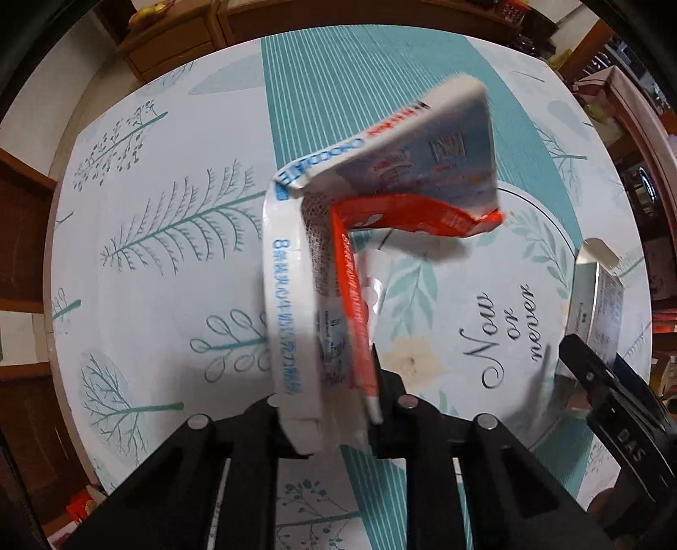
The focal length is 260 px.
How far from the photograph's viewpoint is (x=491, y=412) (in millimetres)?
106

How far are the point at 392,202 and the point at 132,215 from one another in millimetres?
147

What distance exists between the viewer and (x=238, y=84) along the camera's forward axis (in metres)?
0.128

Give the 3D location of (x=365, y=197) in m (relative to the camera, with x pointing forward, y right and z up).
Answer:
(0.082, 0.009, 0.030)

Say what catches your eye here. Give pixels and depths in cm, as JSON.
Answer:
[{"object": "torn chocolate box", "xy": [296, 296], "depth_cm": 6.2}]

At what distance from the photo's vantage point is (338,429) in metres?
0.080

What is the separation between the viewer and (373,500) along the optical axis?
0.100 m

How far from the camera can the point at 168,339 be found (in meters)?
0.109

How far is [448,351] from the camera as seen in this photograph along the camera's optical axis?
0.110 meters

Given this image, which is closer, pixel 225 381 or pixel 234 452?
pixel 234 452

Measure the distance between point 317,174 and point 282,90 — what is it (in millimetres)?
114

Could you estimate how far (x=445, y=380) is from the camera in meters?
0.108

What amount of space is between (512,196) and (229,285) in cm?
16.0

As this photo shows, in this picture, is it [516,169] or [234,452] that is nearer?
[234,452]

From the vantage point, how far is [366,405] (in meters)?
0.073

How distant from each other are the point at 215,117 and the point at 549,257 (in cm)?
22.1

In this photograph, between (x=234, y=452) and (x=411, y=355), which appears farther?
(x=411, y=355)

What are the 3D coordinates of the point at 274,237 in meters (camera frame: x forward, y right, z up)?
(0.063, -0.016, 0.012)
